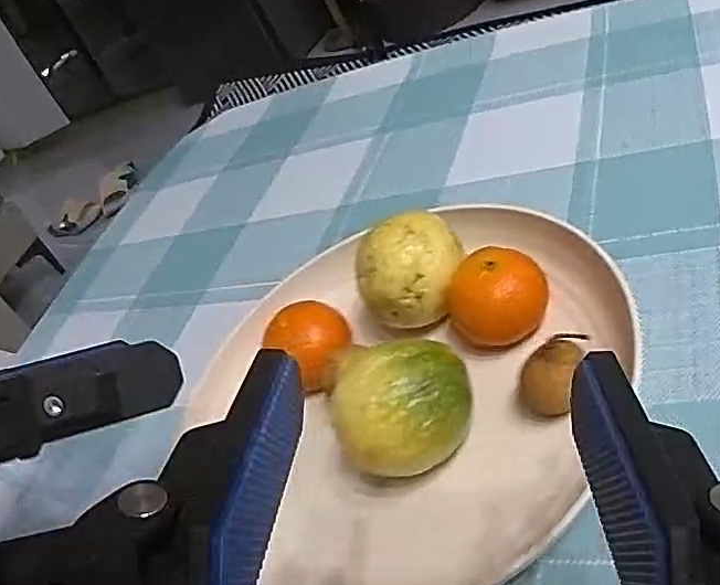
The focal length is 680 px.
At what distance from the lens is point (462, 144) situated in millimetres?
423

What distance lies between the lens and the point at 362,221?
414 mm

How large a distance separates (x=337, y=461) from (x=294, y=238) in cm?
19.1

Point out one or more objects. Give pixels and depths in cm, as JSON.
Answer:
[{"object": "green guava", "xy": [402, 405], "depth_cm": 23.7}]

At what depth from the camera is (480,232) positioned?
318mm

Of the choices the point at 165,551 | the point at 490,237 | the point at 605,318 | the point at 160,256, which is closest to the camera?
the point at 165,551

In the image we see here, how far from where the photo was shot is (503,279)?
0.268 meters

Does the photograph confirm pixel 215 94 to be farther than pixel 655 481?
Yes

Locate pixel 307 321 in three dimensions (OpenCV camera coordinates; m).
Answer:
(-0.024, 0.014, 0.311)

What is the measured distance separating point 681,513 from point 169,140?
2.235 metres

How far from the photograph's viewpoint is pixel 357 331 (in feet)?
1.095

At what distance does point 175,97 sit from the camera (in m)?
2.433

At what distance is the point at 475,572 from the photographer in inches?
8.51

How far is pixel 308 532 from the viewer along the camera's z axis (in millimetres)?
266

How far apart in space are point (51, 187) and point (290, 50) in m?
1.160

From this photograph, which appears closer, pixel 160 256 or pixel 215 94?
pixel 160 256

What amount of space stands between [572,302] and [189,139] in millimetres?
500

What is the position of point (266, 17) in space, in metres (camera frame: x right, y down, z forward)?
(-0.301, -0.833, 1.949)
